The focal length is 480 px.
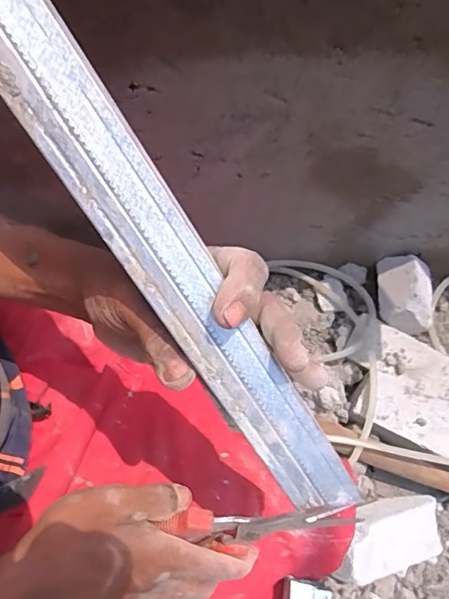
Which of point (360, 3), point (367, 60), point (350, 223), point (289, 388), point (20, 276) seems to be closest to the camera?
point (289, 388)

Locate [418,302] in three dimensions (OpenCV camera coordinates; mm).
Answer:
(272, 13, 736)

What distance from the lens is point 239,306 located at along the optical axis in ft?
0.738

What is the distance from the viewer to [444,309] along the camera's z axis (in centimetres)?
85.3

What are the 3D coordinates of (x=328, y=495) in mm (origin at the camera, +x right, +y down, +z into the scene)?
(57, 111, 265)

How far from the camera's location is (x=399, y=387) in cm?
71.4

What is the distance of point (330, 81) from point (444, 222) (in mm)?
320

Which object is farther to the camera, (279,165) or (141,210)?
(279,165)

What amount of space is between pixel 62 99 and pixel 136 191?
4.7cm

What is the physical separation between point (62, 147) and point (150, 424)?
1.024ft

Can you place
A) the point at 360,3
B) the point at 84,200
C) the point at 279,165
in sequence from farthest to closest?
the point at 279,165 > the point at 360,3 > the point at 84,200

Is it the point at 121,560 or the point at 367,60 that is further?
the point at 367,60

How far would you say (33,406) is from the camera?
44.2 cm

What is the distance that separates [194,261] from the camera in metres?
0.231

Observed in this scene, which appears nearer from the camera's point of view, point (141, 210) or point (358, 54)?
point (141, 210)

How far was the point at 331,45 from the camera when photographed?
1.581 ft

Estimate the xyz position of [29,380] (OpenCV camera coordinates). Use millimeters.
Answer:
(-196, 83, 458)

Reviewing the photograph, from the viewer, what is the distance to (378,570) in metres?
0.575

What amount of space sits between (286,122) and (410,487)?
52.8cm

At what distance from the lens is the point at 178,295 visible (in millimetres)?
234

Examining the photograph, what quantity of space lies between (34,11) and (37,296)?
6.94 inches

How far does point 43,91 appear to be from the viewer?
209mm

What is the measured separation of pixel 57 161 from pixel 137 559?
0.215 metres
